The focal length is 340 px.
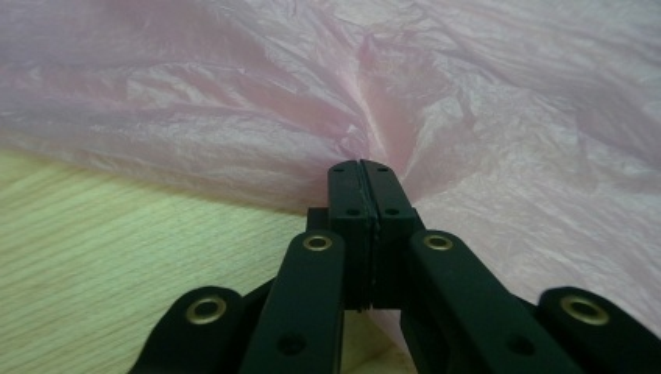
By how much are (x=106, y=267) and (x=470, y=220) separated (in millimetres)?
112

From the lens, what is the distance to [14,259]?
10.2cm

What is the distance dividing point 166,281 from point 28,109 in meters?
0.07

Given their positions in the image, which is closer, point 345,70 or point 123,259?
point 123,259

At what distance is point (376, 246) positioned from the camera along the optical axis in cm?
8.0

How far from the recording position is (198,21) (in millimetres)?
127

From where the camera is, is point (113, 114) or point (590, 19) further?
point (590, 19)

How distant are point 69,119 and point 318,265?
90 millimetres

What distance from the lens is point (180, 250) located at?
106 millimetres

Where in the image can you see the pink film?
(468, 100)

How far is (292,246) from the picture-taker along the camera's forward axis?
0.07 metres

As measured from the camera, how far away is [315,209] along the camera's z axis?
0.10 m

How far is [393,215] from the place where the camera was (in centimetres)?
8.1

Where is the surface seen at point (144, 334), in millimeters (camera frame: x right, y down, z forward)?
(-52, 41, 94)

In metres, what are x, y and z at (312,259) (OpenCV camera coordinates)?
(-0.004, 0.015, 0.068)

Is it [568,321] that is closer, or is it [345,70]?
[568,321]

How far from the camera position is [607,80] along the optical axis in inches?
5.97

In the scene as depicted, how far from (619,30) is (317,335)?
0.21 meters
